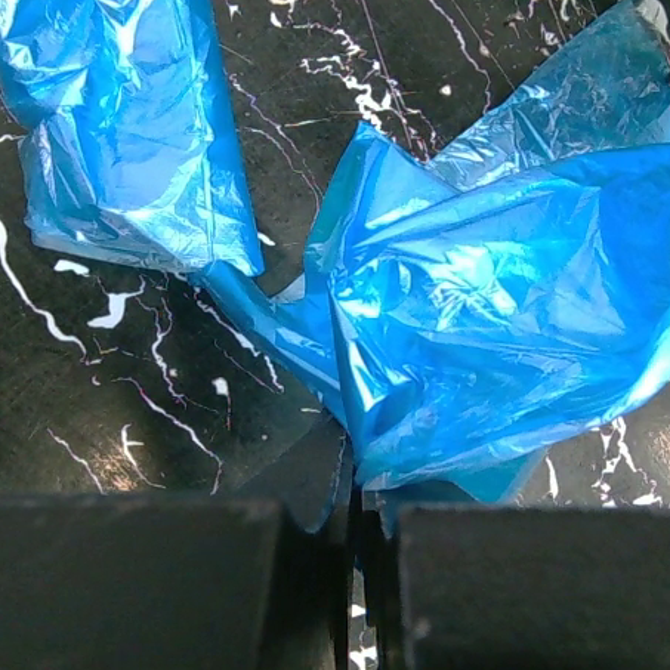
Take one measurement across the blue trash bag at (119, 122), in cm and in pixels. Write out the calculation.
Real size ~ 6.4 cm
Edges: (20, 142), (229, 101)
Size in pixels = sqrt((229 - 20)**2 + (142 - 101)**2) = 213 px
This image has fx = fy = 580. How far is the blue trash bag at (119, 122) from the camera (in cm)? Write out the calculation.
Depth = focal length * real size / size in pixels = 580 * 6.4 / 213 = 17.4 cm
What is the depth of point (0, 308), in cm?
19.9
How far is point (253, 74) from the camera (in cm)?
22.3
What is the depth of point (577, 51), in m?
0.26
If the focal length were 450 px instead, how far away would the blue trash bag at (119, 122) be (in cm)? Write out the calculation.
Depth = focal length * real size / size in pixels = 450 * 6.4 / 213 = 13.5 cm
